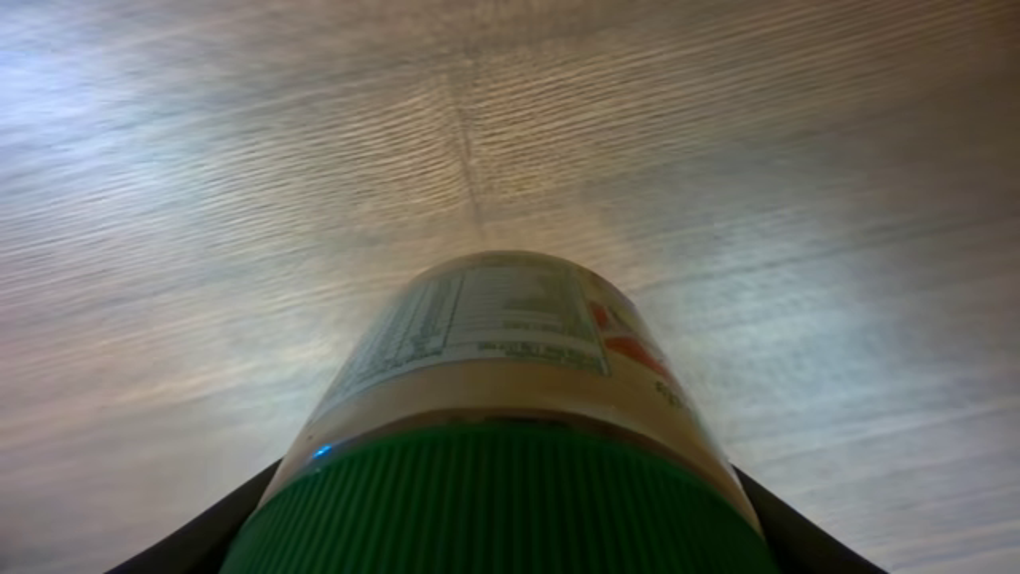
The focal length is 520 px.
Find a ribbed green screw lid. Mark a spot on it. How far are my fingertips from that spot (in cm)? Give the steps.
Where the fingertips would meet: at (503, 475), depth ≈ 9.5 cm
Ribbed green screw lid: at (486, 496), depth ≈ 5.2 cm
Ahead = object depth - fingertip depth = 5.2 - 9.5 = -4.3 cm
Right of the fingertips ≈ -0.2 cm
Down from the fingertips ≈ -1.4 cm
Total distance = sqrt(ahead^2 + right^2 + down^2) = sqrt((-4.3)^2 + (-0.2)^2 + (-1.4)^2) = 4.5 cm
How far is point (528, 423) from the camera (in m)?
0.059
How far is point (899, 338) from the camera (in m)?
0.242
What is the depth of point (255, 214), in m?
0.192
